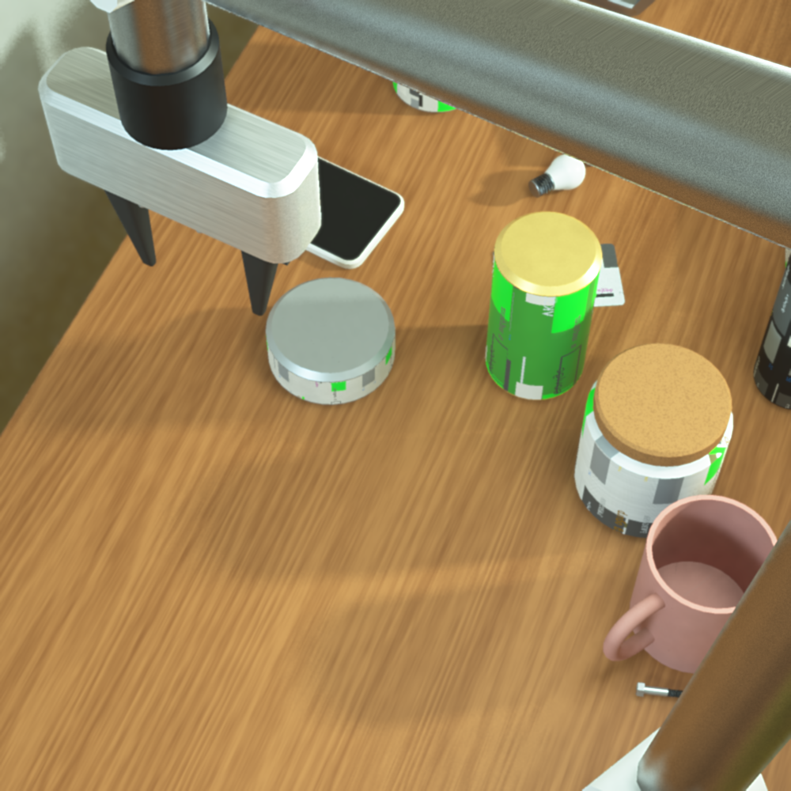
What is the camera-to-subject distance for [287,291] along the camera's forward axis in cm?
110.0

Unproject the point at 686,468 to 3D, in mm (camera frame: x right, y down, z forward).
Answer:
(171, 43, 965)

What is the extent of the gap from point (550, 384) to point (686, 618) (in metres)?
0.205

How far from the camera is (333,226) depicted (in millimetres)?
1161

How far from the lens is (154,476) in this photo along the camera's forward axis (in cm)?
105.7

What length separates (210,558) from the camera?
102.4 cm

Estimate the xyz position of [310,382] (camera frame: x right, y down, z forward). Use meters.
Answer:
(-0.055, -0.008, 1.064)

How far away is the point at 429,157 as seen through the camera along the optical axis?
1208 mm

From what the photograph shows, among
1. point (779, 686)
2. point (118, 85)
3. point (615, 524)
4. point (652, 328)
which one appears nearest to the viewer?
point (779, 686)

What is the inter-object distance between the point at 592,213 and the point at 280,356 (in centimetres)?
26.4

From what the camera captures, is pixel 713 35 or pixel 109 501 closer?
pixel 109 501

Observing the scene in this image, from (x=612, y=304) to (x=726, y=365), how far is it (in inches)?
3.48

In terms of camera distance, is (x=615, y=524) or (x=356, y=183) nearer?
(x=615, y=524)

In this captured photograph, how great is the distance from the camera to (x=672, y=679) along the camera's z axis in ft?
3.213

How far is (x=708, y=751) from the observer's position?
62.2 centimetres

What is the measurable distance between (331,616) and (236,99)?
17.22 inches

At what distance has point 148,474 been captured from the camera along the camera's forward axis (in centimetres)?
105.7
